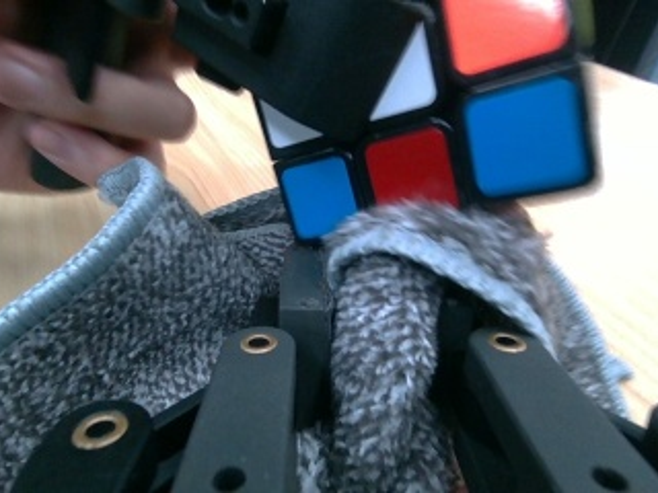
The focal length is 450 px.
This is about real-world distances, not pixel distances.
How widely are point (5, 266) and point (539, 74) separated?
25.7cm

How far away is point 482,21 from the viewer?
6.8 centimetres

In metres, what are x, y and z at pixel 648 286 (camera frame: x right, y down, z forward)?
(0.162, 0.020, 0.228)

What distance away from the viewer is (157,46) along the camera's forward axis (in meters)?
0.150

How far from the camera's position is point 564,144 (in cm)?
6.8

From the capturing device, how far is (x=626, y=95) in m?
0.423

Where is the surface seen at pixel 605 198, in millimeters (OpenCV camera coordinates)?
(177, -31, 288)

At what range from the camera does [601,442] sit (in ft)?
0.170

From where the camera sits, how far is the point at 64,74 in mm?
121

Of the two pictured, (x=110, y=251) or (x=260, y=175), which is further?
(x=260, y=175)

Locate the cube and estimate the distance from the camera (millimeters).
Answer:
(459, 132), 75 millimeters

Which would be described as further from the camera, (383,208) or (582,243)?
(582,243)

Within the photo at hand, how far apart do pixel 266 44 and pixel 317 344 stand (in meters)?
0.050

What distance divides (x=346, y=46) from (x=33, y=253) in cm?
23.3

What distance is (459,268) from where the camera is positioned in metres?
0.073

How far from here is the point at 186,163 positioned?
30.9 cm

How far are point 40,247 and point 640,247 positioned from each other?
331mm

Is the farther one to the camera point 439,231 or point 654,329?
point 654,329
